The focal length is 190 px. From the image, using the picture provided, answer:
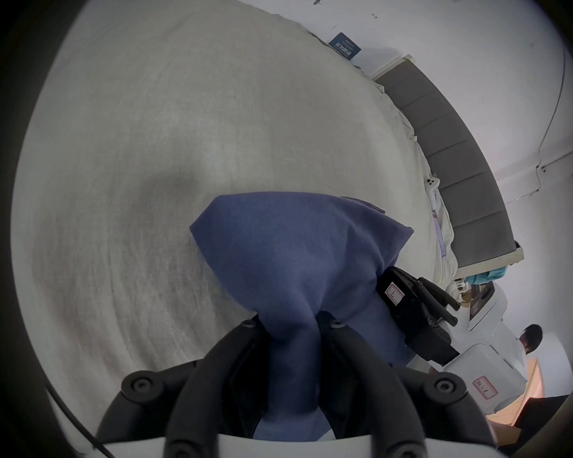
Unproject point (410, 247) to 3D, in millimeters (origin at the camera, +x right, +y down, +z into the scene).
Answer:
(242, 35, 312)

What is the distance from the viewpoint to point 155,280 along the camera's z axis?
0.086 m

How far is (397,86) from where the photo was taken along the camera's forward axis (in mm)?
691

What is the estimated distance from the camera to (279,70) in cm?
21.3

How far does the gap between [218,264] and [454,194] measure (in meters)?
0.830

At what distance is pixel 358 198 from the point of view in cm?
23.0

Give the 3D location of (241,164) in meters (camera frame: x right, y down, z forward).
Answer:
(-0.035, -0.051, 0.139)

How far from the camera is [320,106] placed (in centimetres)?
24.3

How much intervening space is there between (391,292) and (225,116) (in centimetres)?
24.0

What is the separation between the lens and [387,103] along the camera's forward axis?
2.014ft

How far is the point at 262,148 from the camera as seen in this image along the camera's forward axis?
0.508 ft

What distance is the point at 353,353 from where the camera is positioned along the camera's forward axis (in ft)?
0.200

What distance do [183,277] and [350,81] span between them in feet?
2.001

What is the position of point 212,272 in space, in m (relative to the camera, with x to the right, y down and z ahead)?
(-0.046, 0.027, 0.108)

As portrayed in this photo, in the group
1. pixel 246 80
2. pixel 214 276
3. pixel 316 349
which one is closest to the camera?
pixel 316 349

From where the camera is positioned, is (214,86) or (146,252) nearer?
(146,252)

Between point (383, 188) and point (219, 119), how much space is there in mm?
278

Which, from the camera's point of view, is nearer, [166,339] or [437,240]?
[166,339]

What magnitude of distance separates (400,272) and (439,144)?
2.525 ft

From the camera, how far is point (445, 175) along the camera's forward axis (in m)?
0.555

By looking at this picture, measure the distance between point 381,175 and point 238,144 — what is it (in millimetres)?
268

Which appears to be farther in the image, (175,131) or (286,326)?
(175,131)

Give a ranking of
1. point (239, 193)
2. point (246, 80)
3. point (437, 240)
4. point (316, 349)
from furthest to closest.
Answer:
point (437, 240), point (246, 80), point (239, 193), point (316, 349)
